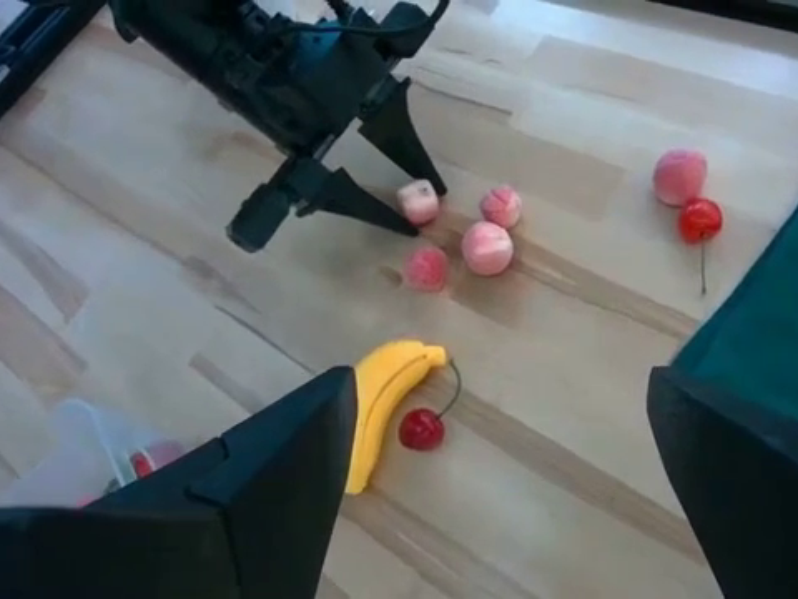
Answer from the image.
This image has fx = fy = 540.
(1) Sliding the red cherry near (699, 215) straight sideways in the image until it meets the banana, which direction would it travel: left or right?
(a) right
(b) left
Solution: (b)
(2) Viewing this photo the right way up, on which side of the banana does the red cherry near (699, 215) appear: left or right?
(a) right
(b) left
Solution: (a)
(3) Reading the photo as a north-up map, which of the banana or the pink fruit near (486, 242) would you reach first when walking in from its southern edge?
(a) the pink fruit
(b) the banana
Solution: (b)
